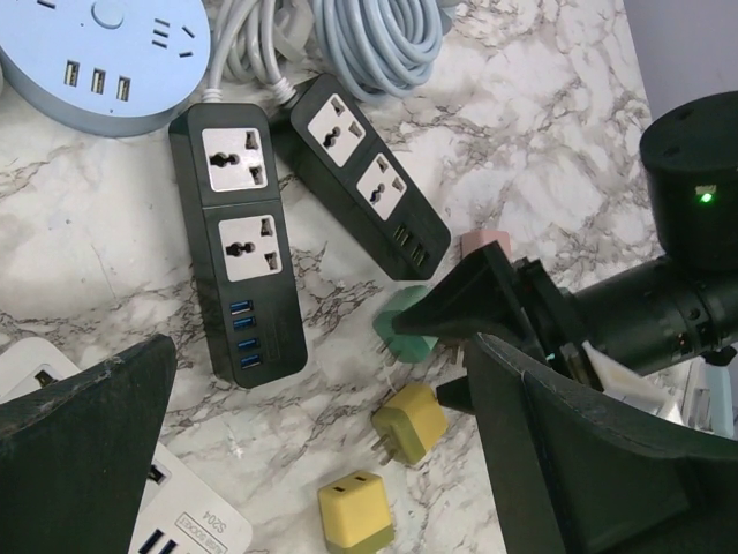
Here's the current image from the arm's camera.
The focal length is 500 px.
Prompt: Which image half, right or left, should the arm drop a lid in so it shares a side with the white power strip located at (188, 522)?
Response: left

Prompt: In a selfie-style mirrored version of this photo, is the white power strip located at (188, 522) on the right side?
Response: yes

